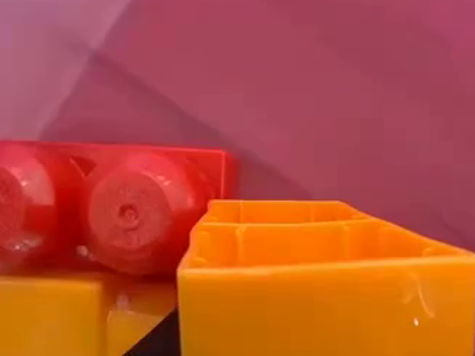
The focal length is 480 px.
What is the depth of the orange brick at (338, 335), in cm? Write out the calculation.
Actual size ≈ 3.5 cm
Opposite edges: (180, 335), (474, 335)
Apparent size = 474 - 180 = 294 px
Depth = focal length × actual size / apparent size = 480 × 3.5 / 294 = 5.7 cm
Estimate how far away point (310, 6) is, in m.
0.13
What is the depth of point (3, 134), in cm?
14.4
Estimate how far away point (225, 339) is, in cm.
5.6
